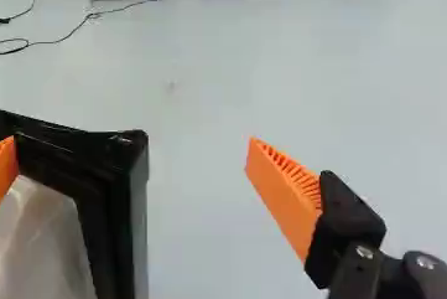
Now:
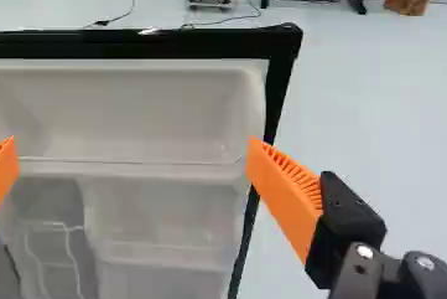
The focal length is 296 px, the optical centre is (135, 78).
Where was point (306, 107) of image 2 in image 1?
[204, 75]
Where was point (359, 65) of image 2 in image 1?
[242, 34]
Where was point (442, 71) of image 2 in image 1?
[302, 31]
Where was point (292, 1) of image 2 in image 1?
out of view
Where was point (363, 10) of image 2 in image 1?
out of view
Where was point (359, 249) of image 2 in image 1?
on the gripper
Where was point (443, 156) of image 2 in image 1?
[308, 97]
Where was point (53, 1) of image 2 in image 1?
out of view
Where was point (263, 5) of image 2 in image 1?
out of view
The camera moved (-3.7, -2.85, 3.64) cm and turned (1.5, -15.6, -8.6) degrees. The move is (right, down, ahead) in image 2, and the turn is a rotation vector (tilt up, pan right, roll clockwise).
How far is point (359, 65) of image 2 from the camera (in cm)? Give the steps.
Same point in image 1: (242, 34)
Lens distortion: small
Without the rotation = (242, 34) rotated by (-1.5, 15.6, 8.6) degrees = (351, 61)
Parallax in x = 351 - 359 = -8 px, too small to triangulate
Depth ≈ 203.8 cm
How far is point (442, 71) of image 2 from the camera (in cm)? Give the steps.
Same point in image 1: (302, 31)
Lens distortion: too large to triangulate
Depth ≈ 191.8 cm
